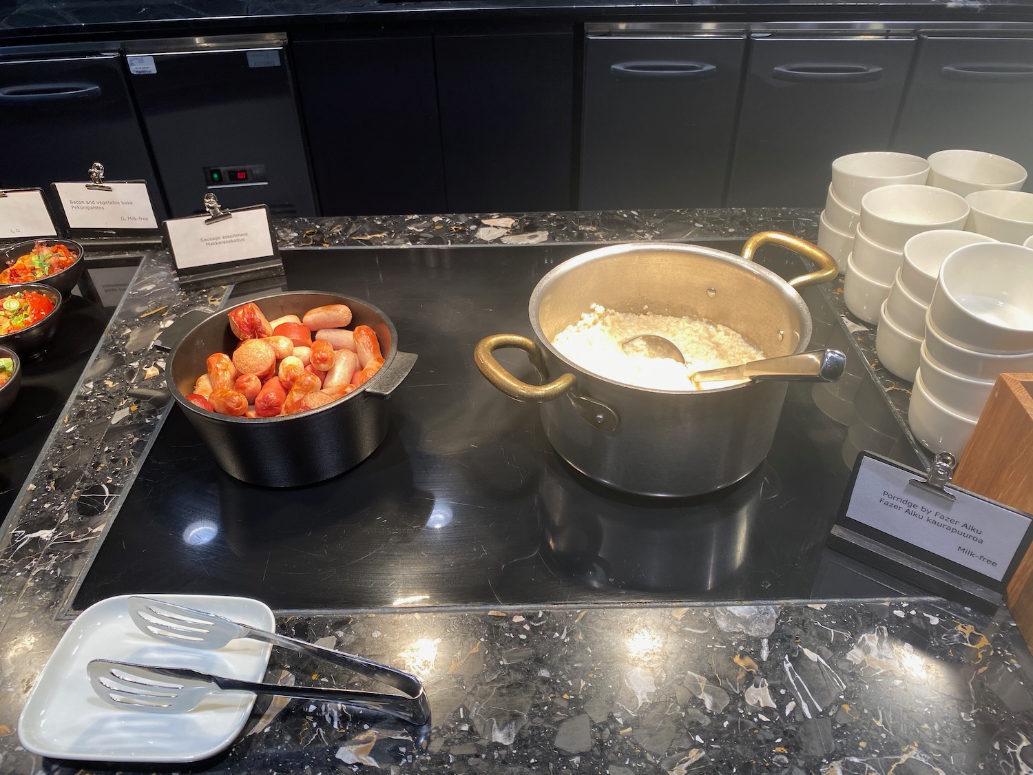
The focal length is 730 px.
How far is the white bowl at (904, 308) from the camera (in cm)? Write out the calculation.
Endpoints: (897, 270), (922, 338)
Real size ≈ 10.1 cm
Size in pixels = sqrt((922 - 897)^2 + (338 - 270)^2) = 72 px
Depth = focal length * real size / size in pixels = 730 * 10.1 / 72 = 102.4 cm
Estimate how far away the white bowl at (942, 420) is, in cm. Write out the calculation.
Endpoints: (918, 370), (958, 460)
Real size ≈ 12.3 cm
Size in pixels = sqrt((958 - 918)^2 + (460 - 370)^2) = 98 px
Depth = focal length * real size / size in pixels = 730 * 12.3 / 98 = 91.6 cm
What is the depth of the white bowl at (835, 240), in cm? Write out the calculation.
Endpoints: (821, 213), (843, 273)
Real size ≈ 11.3 cm
Size in pixels = sqrt((843 - 821)^2 + (273 - 213)^2) = 64 px
Depth = focal length * real size / size in pixels = 730 * 11.3 / 64 = 128.9 cm
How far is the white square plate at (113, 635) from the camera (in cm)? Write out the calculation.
Endpoints: (38, 678), (263, 678)
Real size ≈ 20.6 cm
Size in pixels = 263 - 38 = 225 px
Depth = focal length * real size / size in pixels = 730 * 20.6 / 225 = 66.8 cm
